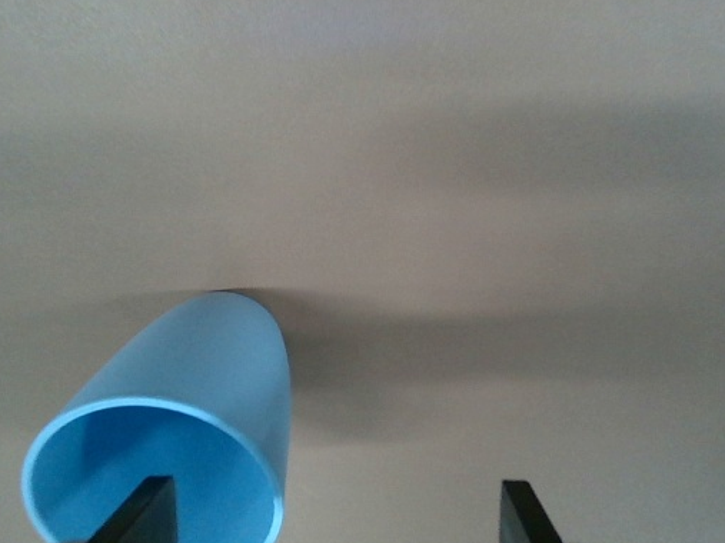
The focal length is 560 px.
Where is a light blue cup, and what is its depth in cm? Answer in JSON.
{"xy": [186, 405], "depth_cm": 15.4}
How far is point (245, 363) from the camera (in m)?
0.193
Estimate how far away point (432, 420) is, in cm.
27.9
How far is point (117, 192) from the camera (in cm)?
23.3
